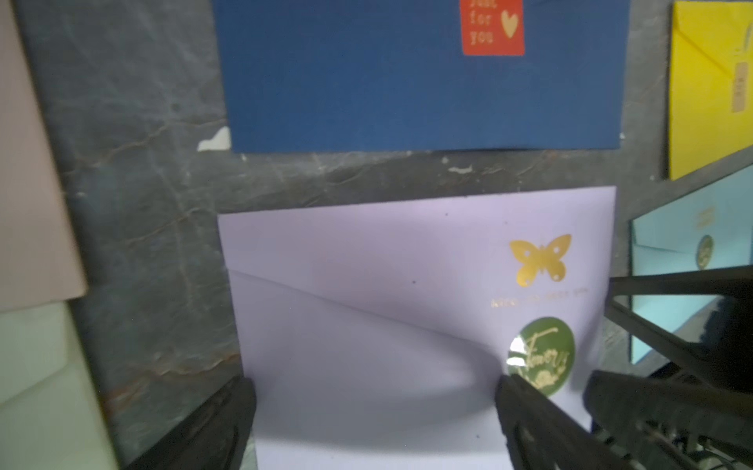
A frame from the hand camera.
In the gripper's forward direction, the gap from the tips to the navy envelope seen at <343, 75> measures 4.5 centimetres.
The navy envelope seen at <343, 75> lies to the gripper's left.
Seen from the wrist camera, the navy envelope seen at <343, 75> sits off the gripper axis vertically, at 9.3 centimetres up.
Before approaching the pink envelope seen at <388, 297>, the arm must first move 0.6 centimetres to the right and 1.7 centimetres up.
Ignoring sideways offset, the pink envelope seen at <388, 297> is ahead of the fingertips along the tool axis by 2.5 centimetres.
